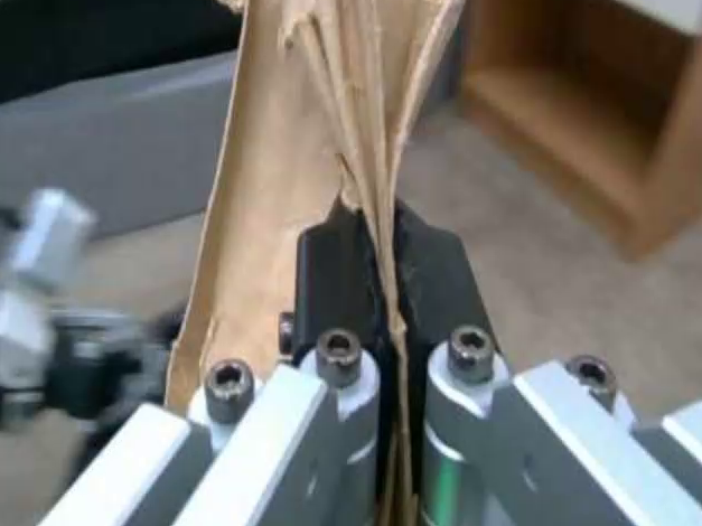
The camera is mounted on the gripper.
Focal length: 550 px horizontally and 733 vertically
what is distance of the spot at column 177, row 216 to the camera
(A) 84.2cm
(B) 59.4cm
(A)
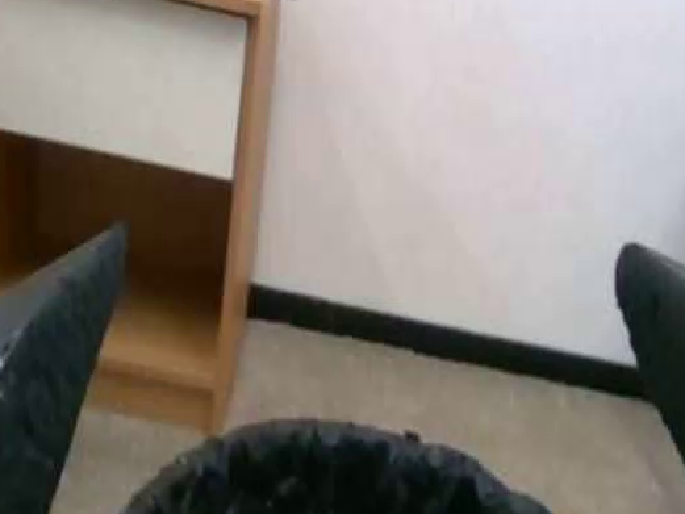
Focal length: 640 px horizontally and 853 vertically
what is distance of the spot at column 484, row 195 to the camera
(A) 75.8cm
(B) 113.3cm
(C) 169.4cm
(B)
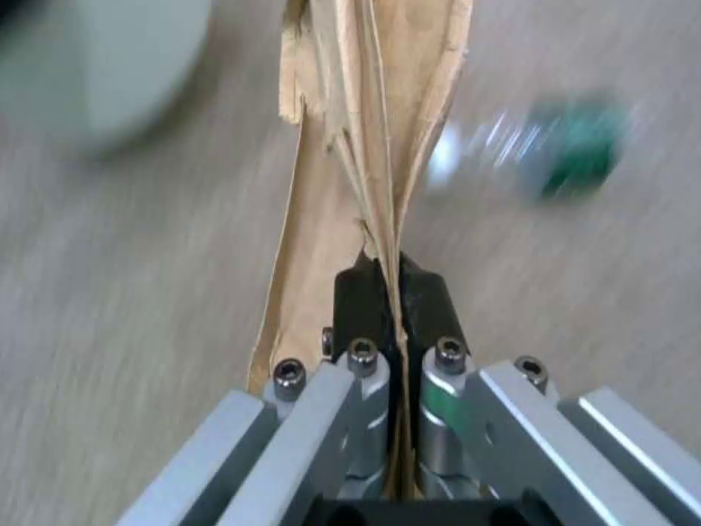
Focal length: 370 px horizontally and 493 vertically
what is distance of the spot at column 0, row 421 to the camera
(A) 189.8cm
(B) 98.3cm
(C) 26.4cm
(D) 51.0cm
(C)
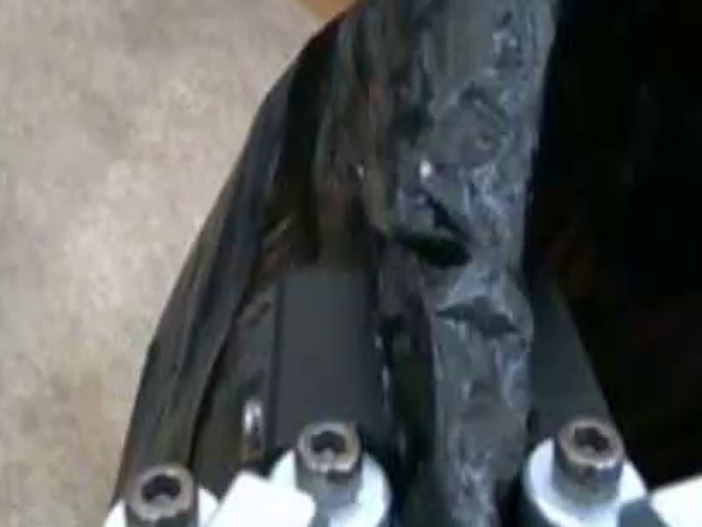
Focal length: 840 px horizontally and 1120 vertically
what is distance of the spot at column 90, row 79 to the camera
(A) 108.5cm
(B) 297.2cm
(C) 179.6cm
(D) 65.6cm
(D)
